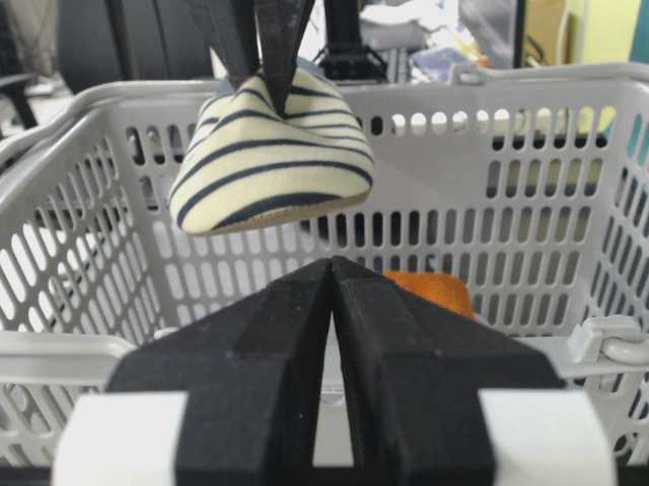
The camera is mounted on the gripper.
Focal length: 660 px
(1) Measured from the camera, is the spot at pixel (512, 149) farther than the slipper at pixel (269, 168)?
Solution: yep
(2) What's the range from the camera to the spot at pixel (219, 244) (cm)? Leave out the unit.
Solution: 47.3
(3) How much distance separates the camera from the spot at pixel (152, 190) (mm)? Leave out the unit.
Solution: 469
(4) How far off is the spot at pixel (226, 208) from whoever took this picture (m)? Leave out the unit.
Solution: 0.228
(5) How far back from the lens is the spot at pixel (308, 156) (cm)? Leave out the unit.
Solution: 23.3
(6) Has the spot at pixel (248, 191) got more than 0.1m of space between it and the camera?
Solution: yep
